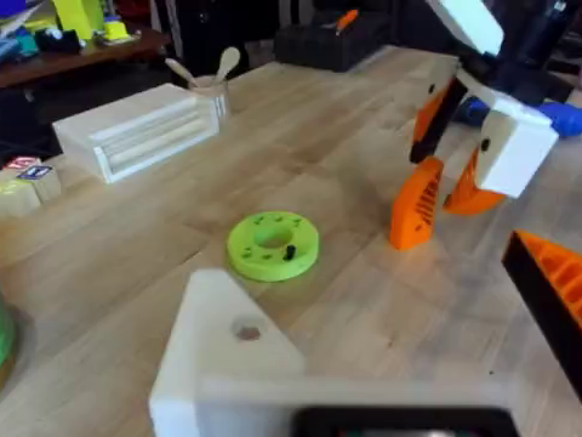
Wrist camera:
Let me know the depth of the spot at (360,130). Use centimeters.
The camera sees the spot at (360,130) at a depth of 66 cm.
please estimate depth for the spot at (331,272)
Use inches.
Relative to the camera, the spot at (331,272) sits at a depth of 16 in.
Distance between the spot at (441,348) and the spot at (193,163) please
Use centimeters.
The segment joining the spot at (441,348) and the spot at (193,163) has a length of 40 cm.
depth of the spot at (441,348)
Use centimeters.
The distance between the lens and the spot at (441,348) is 35 cm.
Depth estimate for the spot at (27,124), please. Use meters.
The depth of the spot at (27,124) is 1.42 m.
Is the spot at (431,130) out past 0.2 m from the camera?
yes
